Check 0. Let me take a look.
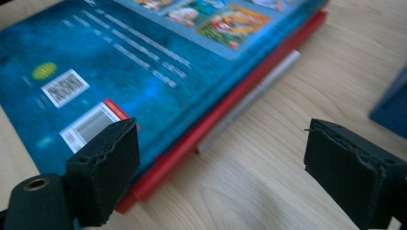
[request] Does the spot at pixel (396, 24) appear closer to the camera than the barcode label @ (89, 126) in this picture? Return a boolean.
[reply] False
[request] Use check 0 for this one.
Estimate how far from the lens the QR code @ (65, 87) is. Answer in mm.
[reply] 148 mm.
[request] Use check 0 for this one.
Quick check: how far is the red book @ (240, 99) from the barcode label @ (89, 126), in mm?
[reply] 105 mm.
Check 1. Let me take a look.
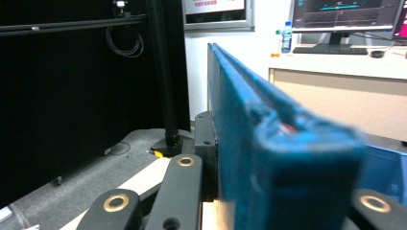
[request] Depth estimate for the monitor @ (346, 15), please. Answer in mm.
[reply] 1358 mm.
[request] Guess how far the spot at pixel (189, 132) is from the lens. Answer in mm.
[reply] 1966 mm.
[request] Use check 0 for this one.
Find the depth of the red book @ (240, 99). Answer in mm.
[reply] 157 mm.
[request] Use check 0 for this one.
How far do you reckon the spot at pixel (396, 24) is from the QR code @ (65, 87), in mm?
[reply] 324 mm.
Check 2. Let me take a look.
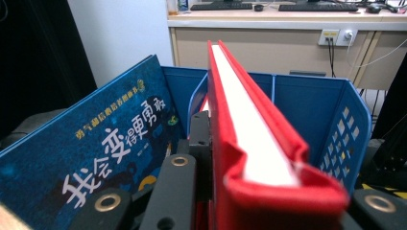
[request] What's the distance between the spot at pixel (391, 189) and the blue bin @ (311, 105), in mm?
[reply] 1210 mm.
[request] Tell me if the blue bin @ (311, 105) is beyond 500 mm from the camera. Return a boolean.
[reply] False
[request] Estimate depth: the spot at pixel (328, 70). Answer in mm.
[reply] 1272 mm.
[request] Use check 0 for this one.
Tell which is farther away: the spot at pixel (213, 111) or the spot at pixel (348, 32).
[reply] The spot at pixel (348, 32).
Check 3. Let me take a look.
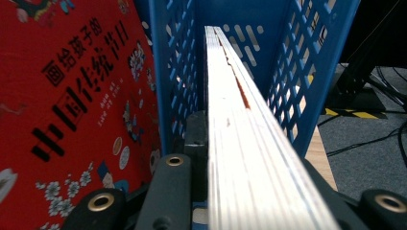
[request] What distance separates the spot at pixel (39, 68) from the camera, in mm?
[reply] 83 mm.
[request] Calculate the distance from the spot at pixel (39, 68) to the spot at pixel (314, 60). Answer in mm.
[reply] 130 mm.
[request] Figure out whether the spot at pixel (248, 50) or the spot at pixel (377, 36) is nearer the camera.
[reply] The spot at pixel (248, 50).
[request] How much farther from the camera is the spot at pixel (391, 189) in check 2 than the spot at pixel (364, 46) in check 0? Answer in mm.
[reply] 848 mm.
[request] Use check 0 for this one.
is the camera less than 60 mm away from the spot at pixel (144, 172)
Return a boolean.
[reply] False
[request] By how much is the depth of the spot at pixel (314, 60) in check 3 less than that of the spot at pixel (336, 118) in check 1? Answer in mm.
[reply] 1181 mm.
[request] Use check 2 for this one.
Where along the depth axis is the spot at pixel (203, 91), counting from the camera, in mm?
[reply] 260 mm.
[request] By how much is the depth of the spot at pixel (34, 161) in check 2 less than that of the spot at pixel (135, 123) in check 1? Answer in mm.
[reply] 1641 mm.
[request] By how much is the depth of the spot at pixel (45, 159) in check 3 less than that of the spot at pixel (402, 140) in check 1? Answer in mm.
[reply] 1058 mm.
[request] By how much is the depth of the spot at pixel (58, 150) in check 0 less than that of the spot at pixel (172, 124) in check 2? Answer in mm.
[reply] 200 mm.
